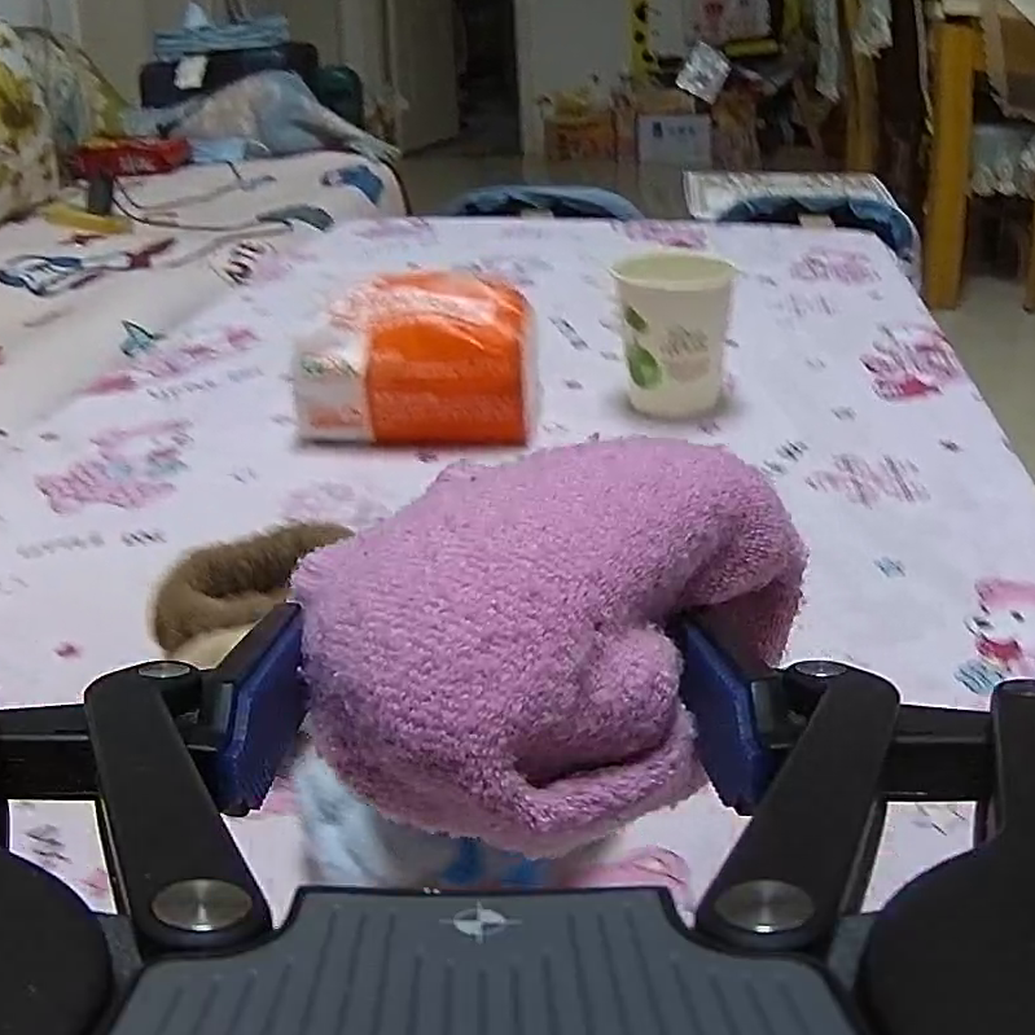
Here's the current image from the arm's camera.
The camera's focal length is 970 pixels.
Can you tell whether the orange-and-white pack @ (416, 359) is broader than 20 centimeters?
No.
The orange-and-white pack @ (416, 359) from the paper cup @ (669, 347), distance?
Approx. 10.3 centimeters.
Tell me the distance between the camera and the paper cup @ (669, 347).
Approx. 38.8 centimeters.
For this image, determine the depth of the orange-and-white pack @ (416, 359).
Approx. 37.1 centimeters.
